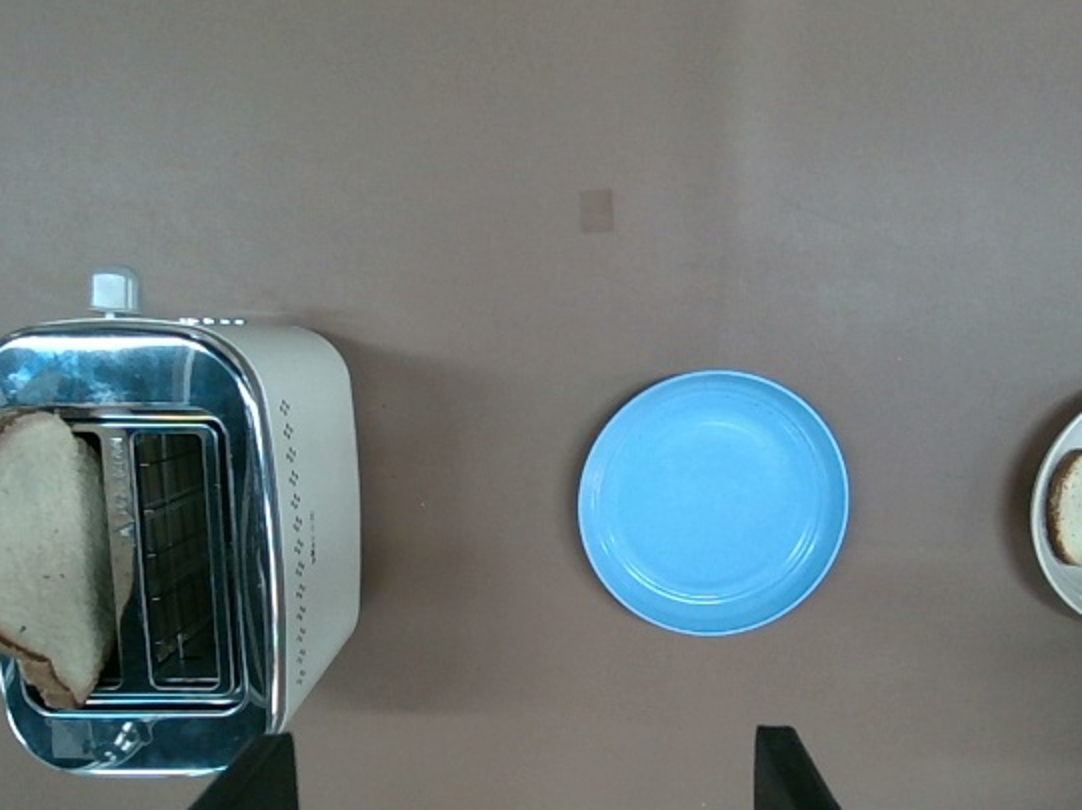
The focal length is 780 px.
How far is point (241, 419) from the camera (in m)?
0.39
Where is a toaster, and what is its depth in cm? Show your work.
Position in the image: (217, 421)
Edge pixels: (151, 318), (199, 772)
Size in the image = √((199 − 151)² + (772 − 318)²) = 457 px
Actual size ≈ 24.6 cm
Depth = focal length × actual size ÷ size in the image = 780 × 24.6 ÷ 457 = 42.0 cm
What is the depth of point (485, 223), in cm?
55.1
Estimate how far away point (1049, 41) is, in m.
0.54
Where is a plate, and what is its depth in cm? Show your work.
Position in the image: (715, 491)
Edge pixels: (579, 503), (847, 503)
Size in the image = 847 − 579 = 268 px
Actual size ≈ 19.8 cm
Depth = focal length × actual size ÷ size in the image = 780 × 19.8 ÷ 268 = 57.6 cm
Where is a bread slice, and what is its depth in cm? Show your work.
Position in the image: (21, 515)
Edge pixels: (24, 677), (25, 411)
Size in the image = √((25 − 24)² + (677 − 411)²) = 266 px
Actual size ≈ 13.2 cm
Depth = focal length × actual size ÷ size in the image = 780 × 13.2 ÷ 266 = 38.7 cm
